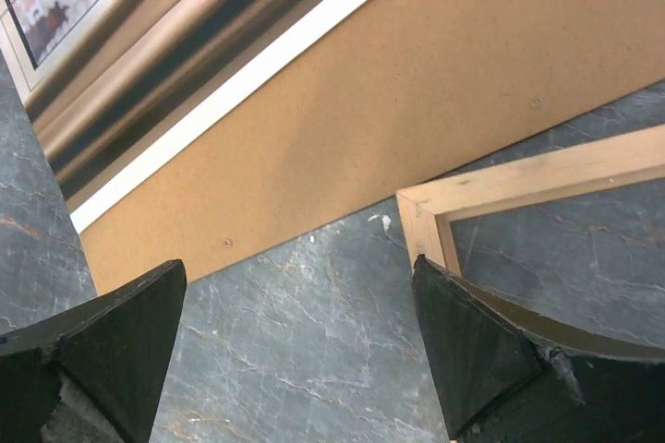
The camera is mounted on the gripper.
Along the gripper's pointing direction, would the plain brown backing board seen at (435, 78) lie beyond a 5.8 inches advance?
no
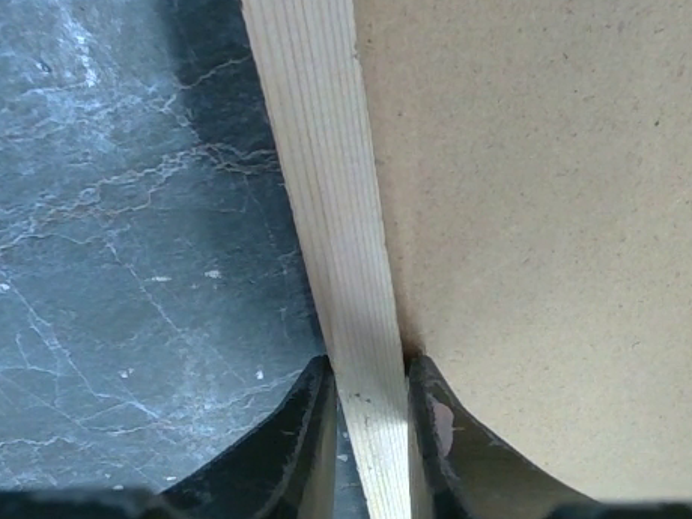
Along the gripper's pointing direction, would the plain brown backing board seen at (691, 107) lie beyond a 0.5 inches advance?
yes
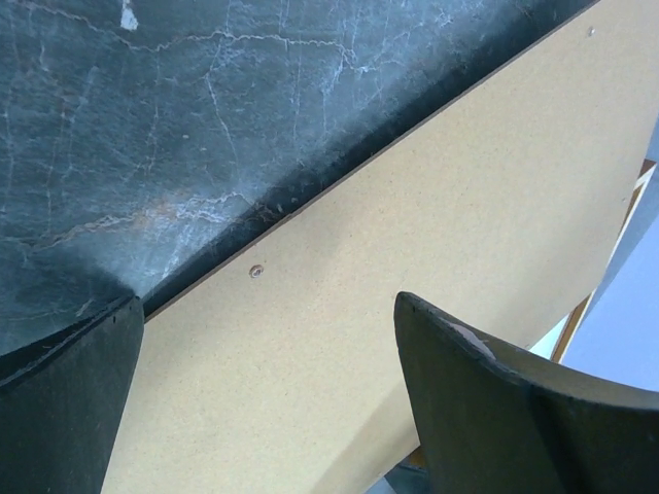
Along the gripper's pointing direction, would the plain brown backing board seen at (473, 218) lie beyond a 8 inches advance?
no
